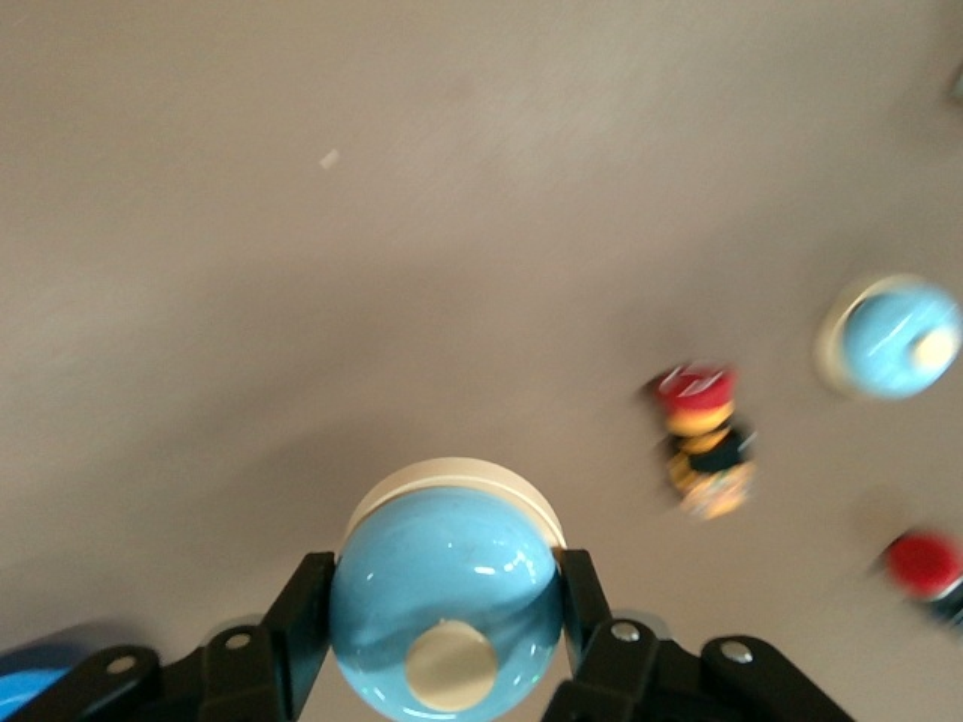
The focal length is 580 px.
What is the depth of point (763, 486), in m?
0.346
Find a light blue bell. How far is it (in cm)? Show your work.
Pixel: (447, 600)
Edges: (331, 589), (560, 589)
Apparent size = 560 - 331 = 229 px
Real size ≈ 5.4 cm
Depth = focal length · real size / apparent size = 580 · 5.4 / 229 = 13.7 cm
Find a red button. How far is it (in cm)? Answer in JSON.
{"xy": [927, 563], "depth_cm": 34.4}
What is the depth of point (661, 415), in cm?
32.7
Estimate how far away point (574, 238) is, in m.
0.298
